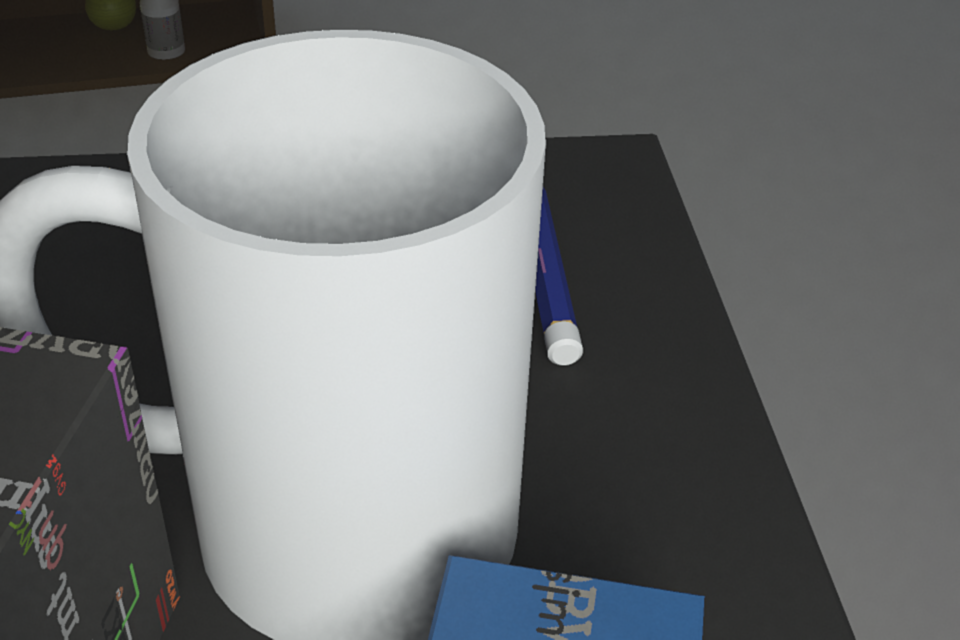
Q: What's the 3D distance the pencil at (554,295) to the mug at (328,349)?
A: 135 mm
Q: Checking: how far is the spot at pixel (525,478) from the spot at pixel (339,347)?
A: 102 mm
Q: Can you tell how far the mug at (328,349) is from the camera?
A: 198 mm
